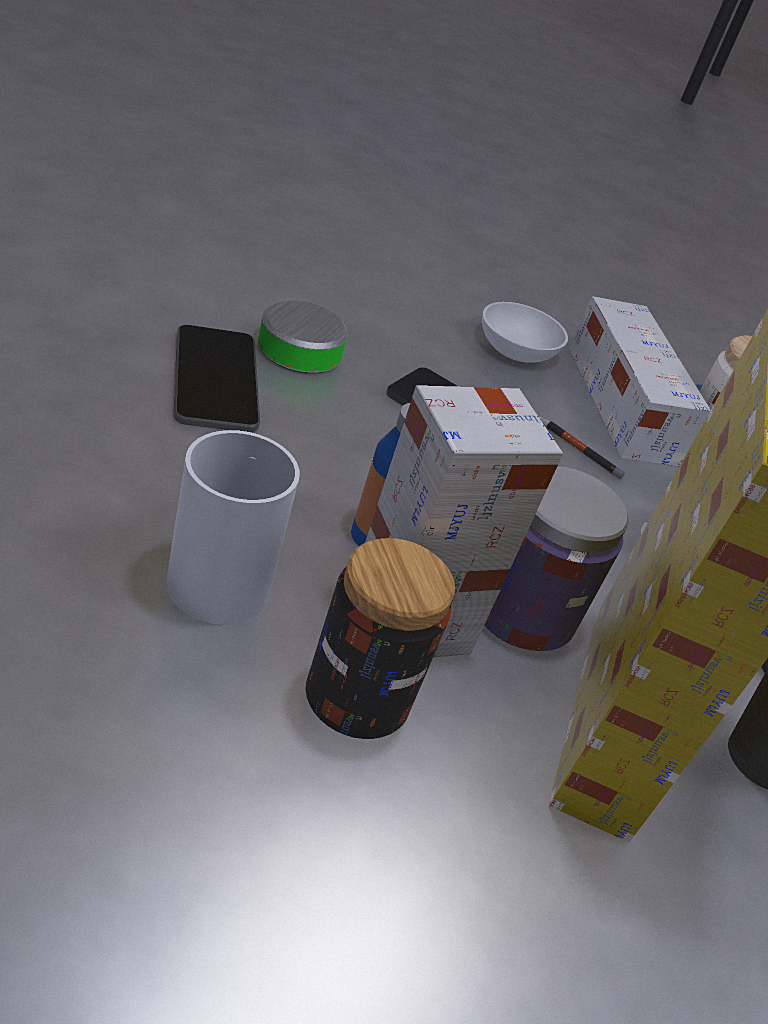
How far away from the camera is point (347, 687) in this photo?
611 millimetres

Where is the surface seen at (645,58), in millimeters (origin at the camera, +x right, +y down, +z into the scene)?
(634, -1100, 2396)

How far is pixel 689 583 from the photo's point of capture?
20.18 inches

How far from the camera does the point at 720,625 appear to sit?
521mm

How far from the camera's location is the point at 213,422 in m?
0.852

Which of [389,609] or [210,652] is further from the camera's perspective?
[210,652]

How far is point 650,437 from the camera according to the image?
3.189ft

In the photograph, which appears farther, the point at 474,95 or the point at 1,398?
the point at 474,95

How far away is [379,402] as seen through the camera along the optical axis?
0.953 meters

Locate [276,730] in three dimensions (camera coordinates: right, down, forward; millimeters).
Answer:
(-69, 140, 634)

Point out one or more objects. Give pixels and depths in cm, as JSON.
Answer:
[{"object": "can", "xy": [302, 337], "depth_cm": 94.0}, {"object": "mug", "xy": [227, 529], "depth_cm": 63.2}]

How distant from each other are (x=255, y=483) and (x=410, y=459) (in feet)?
0.408

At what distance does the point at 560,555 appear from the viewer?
2.233ft

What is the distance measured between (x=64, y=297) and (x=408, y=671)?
0.567 metres

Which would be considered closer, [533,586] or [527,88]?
[533,586]

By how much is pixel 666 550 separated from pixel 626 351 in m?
0.447

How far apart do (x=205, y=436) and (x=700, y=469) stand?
320mm

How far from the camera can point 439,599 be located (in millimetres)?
585
